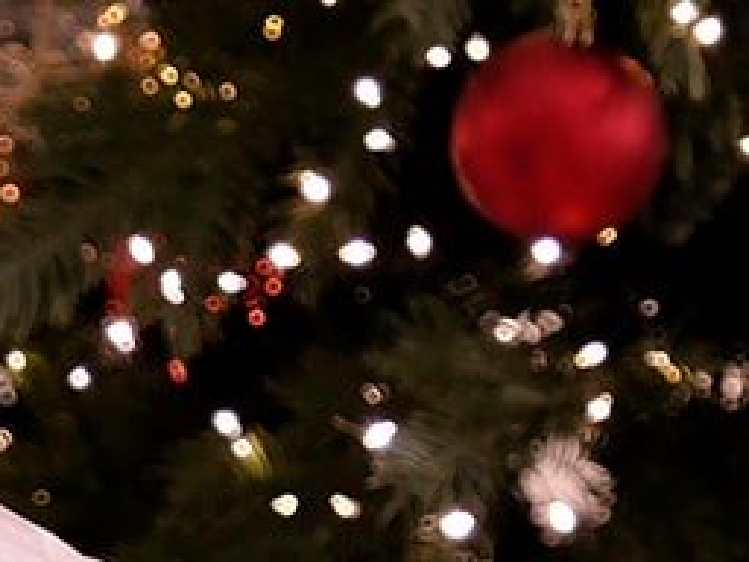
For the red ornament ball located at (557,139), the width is 6 cm.
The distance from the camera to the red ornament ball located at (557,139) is 117 cm.
